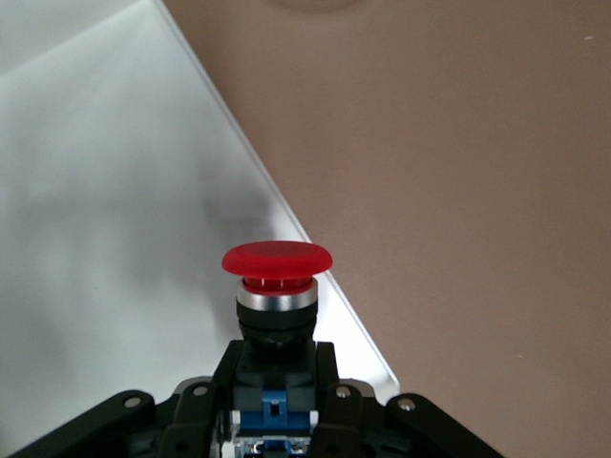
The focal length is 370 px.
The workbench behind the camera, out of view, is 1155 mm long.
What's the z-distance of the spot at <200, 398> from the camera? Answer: approximately 4.5 inches
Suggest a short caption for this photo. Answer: Red-topped push button held in a black gripper
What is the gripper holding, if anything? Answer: It is holding a push button with a red mushroom-shaped top and a blue part below.
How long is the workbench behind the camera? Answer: The workbench is 1155 mm long.
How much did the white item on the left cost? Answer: Can't tell from the photo
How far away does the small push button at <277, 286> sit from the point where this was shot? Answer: approximately 5.3 inches
